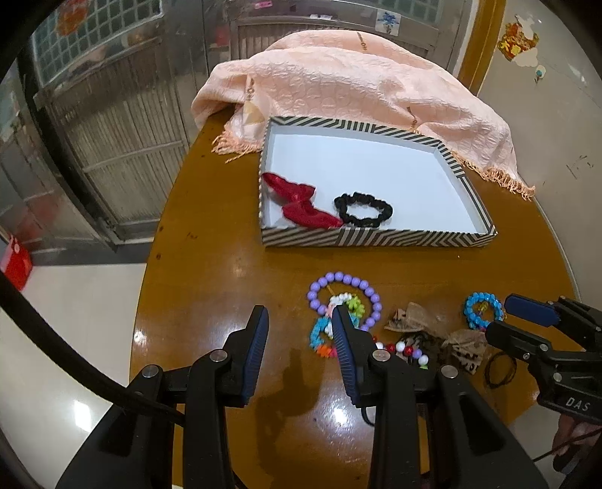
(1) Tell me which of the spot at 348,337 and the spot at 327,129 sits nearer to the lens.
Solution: The spot at 348,337.
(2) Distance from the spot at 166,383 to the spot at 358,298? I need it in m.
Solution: 0.193 m.
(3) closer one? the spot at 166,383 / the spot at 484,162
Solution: The spot at 166,383.
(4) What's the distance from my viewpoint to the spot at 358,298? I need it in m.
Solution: 0.225 m.
